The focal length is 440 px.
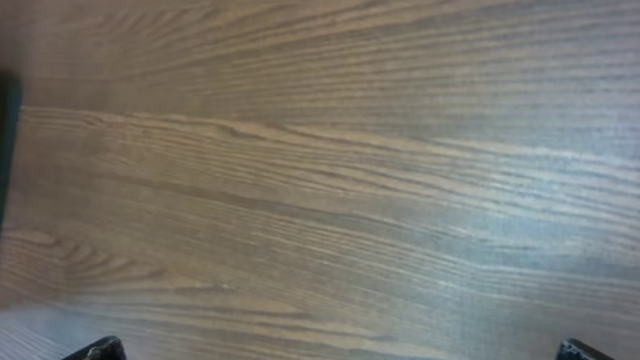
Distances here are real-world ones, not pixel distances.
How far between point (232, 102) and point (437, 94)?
8.24 inches

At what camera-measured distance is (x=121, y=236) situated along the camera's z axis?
503 mm

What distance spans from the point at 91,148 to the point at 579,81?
0.52 metres

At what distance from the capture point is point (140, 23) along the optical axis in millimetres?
536

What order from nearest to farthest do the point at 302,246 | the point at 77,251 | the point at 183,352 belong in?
the point at 302,246, the point at 183,352, the point at 77,251

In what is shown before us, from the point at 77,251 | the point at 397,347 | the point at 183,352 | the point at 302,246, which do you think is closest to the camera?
the point at 397,347

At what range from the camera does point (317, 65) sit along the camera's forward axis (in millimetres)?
415

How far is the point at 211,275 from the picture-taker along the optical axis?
43.8 cm

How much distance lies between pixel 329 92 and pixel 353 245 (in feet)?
0.46

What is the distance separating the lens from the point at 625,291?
0.916 feet

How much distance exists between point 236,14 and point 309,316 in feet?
1.03

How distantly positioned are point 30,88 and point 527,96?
2.070 ft

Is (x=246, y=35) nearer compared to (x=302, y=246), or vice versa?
(x=302, y=246)

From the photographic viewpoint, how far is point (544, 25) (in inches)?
12.91

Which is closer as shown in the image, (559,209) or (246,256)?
(559,209)

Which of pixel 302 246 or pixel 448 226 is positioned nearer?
pixel 448 226

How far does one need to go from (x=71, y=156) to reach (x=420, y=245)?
0.46 metres

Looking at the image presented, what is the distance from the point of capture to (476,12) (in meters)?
0.35

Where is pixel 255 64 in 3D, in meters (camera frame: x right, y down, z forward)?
(-0.064, -0.115, 0.449)

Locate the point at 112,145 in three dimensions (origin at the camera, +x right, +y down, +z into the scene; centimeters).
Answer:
(-24.4, -4.0, 53.0)

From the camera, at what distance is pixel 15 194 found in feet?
1.99

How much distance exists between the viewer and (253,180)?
429 millimetres

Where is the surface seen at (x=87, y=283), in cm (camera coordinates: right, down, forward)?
(-27.3, 12.2, 51.8)
